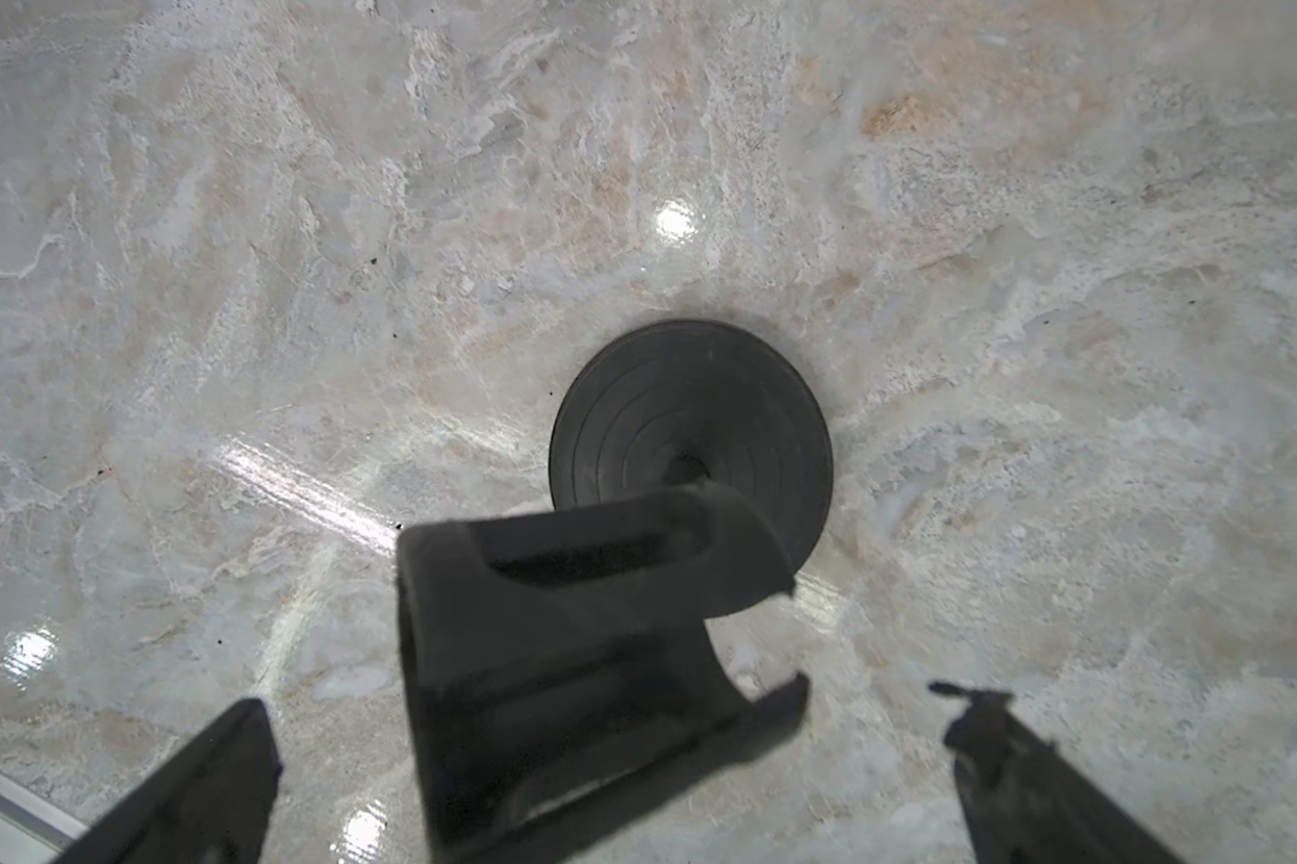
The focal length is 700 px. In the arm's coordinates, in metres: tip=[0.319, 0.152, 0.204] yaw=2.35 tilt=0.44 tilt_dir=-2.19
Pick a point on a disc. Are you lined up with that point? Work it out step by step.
Disc: at (686, 403)
Where the gripper would land: (667, 456)
Gap right in the picture ≈ 0.008 m
Gap up in the picture ≈ 0.021 m
Picture right, in the arm's axes = (cos(yaw), sin(yaw)) = (cos(2.35), sin(2.35)) = (-0.703, 0.711)
Picture up, in the arm's axes = (-sin(yaw), cos(yaw)) = (-0.711, -0.703)
Move = gap right × picture right + gap up × picture up = 0.008 × (-0.703, 0.711) + 0.021 × (-0.711, -0.703) = (-0.021, -0.009) m
Goal = tip + move = (0.319, 0.152) + (-0.021, -0.009) = (0.298, 0.143) m
Distance to move = √((-0.021)² + (-0.009)²) = 0.023 m
Lined up (within 0.02 m)? 0.023 ≥ 0.02, so no
